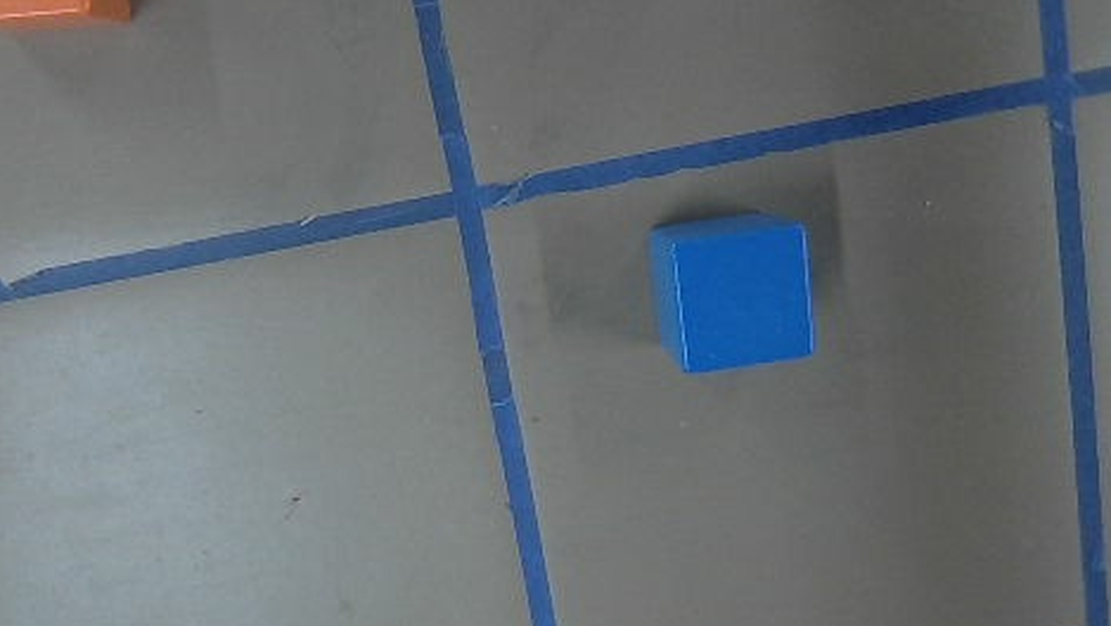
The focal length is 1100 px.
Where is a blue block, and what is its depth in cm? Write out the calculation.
Position in the image: (733, 276)
Opposite edges: (658, 302), (808, 281)
Size in the image = √((808 − 658)² + (302 − 281)²) = 151 px
Real size ≈ 5.4 cm
Distance from the camera = focal length × real size ÷ size in the image = 1100 × 5.4 ÷ 151 = 39.3 cm
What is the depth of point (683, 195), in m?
0.434
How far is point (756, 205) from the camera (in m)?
0.434
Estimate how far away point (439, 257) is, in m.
0.438
